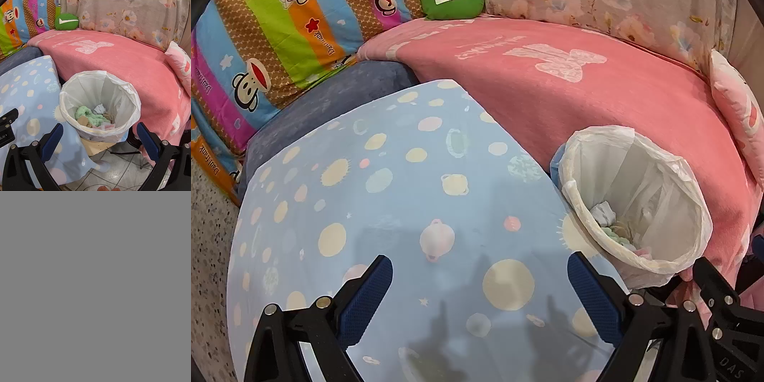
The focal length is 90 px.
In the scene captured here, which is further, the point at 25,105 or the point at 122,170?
the point at 122,170

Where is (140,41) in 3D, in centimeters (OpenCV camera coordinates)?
(44.2, -55.3, 71.1)

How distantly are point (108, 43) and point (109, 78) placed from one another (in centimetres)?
38.6

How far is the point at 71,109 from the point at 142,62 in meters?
0.41

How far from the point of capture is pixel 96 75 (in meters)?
0.36

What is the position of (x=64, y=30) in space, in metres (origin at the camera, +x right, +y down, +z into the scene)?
(-0.434, -0.892, 0.966)

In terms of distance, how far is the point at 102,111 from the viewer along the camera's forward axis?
0.45 m

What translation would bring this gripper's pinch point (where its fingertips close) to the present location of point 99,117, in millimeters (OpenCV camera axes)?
(13, 66, 309)

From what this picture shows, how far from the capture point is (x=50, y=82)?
330 millimetres

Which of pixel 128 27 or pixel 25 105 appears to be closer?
pixel 25 105

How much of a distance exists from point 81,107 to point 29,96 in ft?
0.76

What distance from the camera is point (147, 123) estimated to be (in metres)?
0.32

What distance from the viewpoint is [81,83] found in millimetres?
361

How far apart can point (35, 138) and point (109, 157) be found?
0.82 meters

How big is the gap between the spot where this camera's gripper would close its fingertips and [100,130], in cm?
8.8

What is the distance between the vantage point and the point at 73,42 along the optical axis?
21.91 inches

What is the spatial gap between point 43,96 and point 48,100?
0.101ft

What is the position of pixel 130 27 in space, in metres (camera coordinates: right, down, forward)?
(0.338, -0.678, 0.668)

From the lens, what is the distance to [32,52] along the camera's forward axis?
0.63 meters

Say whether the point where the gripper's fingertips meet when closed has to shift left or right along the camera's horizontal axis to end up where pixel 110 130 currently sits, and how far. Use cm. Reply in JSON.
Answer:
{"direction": "right", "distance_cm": 2.8}

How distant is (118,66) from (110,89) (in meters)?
0.10

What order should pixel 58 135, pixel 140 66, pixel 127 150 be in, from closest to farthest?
pixel 58 135
pixel 140 66
pixel 127 150

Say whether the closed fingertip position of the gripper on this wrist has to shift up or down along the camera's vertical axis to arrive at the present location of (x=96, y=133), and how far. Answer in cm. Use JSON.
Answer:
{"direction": "down", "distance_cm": 4.6}

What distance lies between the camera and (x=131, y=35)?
73.0 centimetres

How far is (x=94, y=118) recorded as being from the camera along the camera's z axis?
0.42 m

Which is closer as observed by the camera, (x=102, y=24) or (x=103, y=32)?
(x=102, y=24)

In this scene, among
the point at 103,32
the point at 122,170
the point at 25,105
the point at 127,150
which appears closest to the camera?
the point at 25,105
